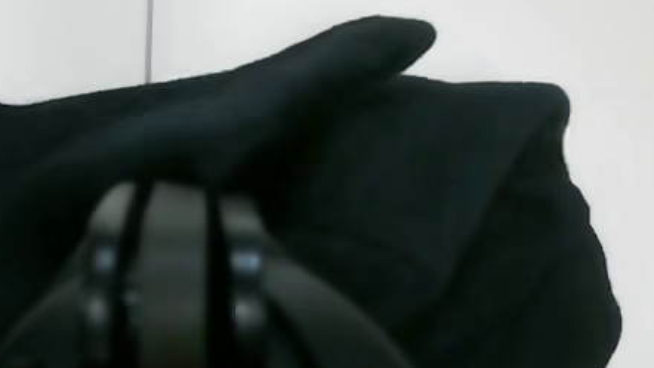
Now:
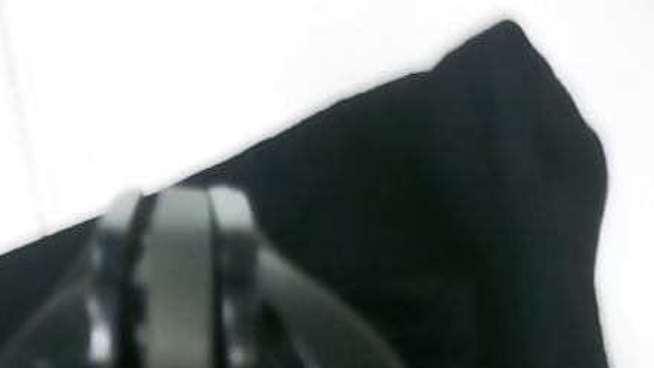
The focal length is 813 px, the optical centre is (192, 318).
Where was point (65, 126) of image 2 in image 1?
out of view
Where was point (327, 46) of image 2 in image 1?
out of view
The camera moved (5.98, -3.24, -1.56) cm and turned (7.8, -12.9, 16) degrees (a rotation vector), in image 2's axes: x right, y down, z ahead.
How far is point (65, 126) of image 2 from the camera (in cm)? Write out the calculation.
Same point in image 1: out of view, so can't triangulate
Estimated depth ≈ 24.9 cm
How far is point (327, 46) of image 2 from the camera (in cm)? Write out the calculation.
Same point in image 1: out of view, so can't triangulate
Estimated depth ≈ 22.7 cm
